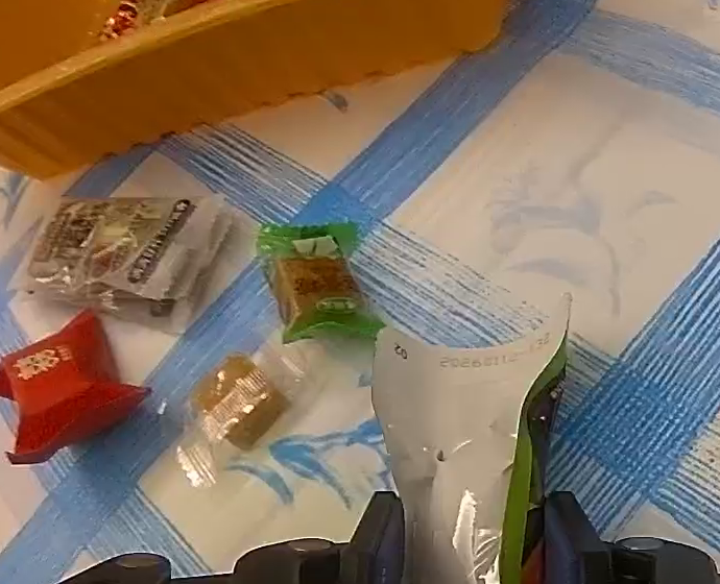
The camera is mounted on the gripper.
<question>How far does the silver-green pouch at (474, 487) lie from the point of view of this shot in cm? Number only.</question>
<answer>13.8</answer>
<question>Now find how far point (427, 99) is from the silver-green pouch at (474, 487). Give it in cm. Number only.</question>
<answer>16.5</answer>
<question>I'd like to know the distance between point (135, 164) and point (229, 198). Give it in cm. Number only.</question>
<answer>6.0</answer>
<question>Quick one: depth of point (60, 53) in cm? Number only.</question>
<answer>37.5</answer>
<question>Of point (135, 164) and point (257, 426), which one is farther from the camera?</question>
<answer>point (135, 164)</answer>
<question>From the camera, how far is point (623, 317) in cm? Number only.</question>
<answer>19.6</answer>
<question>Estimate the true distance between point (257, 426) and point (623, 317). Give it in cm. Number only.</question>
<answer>10.5</answer>
